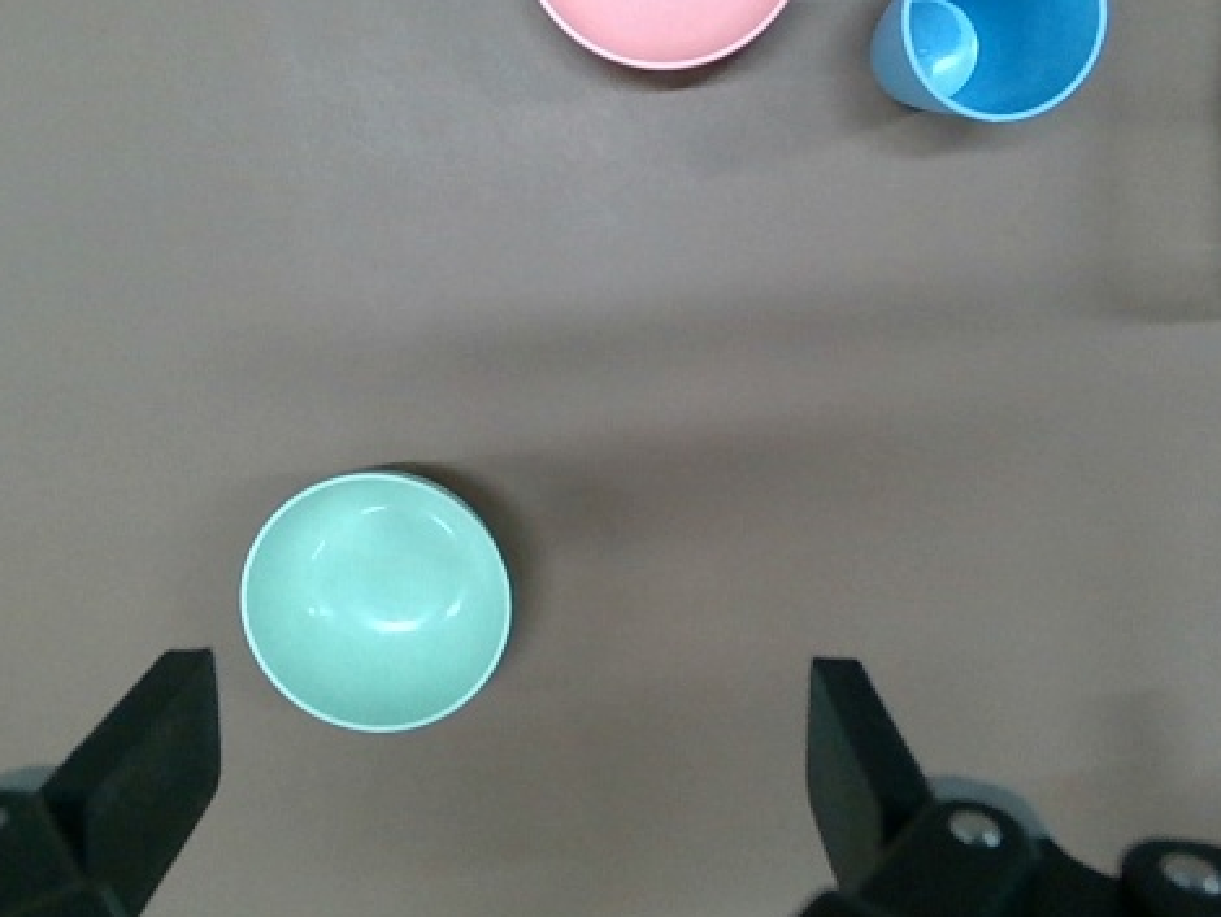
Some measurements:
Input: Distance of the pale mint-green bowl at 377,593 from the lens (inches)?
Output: 21.4 in.
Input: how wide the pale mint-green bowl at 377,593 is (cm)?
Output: Best guess: 13.5 cm.
